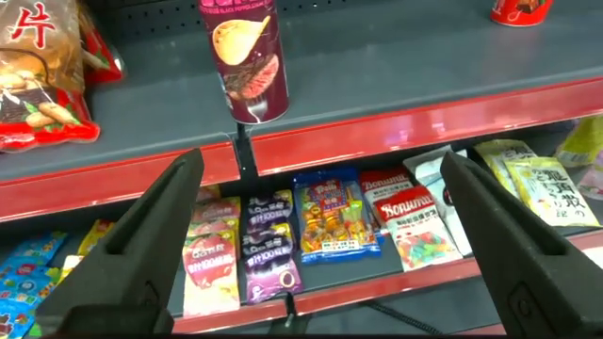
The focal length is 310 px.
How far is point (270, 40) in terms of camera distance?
267 millimetres

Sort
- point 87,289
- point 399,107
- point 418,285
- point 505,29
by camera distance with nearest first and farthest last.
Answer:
point 87,289 → point 399,107 → point 505,29 → point 418,285

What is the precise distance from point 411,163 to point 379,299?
0.47 meters

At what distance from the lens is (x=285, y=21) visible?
503mm

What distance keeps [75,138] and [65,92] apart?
0.05 metres

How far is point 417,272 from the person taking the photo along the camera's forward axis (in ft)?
2.07

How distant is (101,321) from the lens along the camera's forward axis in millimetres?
62

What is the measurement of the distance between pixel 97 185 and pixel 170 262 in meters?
0.27

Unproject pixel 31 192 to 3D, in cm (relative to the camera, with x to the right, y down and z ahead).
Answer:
(-26.8, 1.7, 30.8)

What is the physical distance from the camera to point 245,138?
31.0 centimetres

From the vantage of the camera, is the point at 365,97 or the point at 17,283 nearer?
the point at 365,97

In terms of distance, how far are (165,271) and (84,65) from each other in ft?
1.41

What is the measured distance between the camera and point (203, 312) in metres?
0.60

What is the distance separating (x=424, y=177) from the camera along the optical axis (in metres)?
0.71

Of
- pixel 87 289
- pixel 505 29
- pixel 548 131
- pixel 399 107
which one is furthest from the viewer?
pixel 548 131

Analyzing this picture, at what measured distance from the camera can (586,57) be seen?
33.9 cm

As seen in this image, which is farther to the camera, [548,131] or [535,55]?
[548,131]

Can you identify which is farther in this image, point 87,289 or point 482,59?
point 482,59

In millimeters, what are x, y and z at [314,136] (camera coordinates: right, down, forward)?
(14, -39, 307)

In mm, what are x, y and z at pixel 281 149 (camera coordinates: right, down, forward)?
(-18, -26, 308)

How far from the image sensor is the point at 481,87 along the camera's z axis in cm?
31.9

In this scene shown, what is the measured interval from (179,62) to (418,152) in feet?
2.01

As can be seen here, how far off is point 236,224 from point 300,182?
18.0 cm
